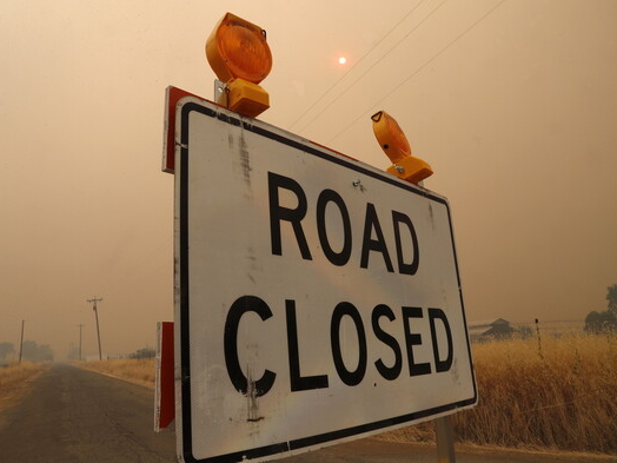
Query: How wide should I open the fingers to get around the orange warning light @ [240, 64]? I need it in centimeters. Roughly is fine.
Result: 17 cm
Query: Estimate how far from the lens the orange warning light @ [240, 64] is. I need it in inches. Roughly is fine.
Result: 53 in
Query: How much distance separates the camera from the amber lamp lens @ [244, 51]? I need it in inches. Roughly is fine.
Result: 53 in
